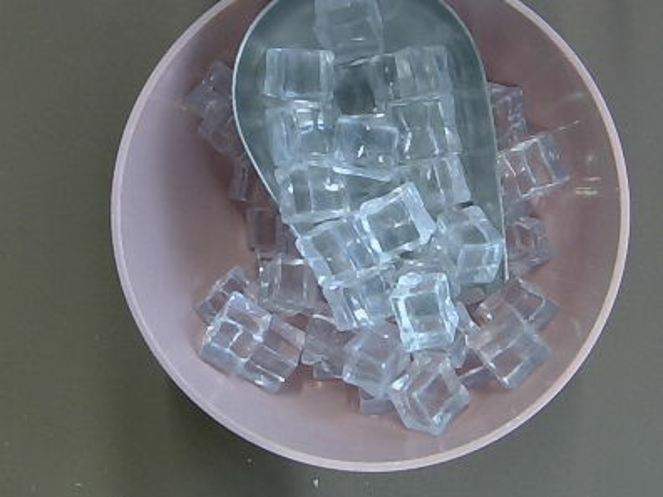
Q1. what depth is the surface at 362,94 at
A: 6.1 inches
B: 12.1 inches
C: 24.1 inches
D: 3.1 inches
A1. B

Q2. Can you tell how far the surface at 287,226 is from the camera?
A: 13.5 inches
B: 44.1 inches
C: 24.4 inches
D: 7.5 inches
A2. A

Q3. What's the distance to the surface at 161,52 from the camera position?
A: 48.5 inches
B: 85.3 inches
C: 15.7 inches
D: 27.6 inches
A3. C

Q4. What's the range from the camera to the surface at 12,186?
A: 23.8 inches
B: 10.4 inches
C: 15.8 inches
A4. C

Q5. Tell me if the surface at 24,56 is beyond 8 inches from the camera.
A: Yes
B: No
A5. A

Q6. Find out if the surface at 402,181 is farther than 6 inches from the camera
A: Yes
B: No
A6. A

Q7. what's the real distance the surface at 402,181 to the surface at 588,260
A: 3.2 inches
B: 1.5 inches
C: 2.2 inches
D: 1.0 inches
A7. A

